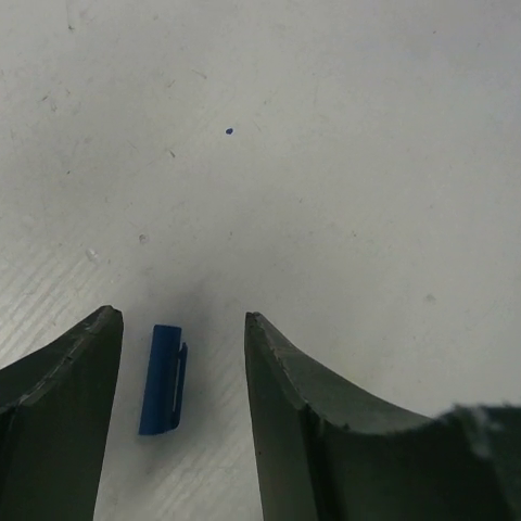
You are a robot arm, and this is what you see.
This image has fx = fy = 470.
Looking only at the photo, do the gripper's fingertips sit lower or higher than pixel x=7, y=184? The gripper's fingertips are lower in the photo.
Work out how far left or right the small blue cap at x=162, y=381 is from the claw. To be in line with the small blue cap at x=162, y=381, the fingertips should slide 0.8cm left.
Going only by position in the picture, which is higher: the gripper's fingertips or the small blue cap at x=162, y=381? The gripper's fingertips are higher in the picture.
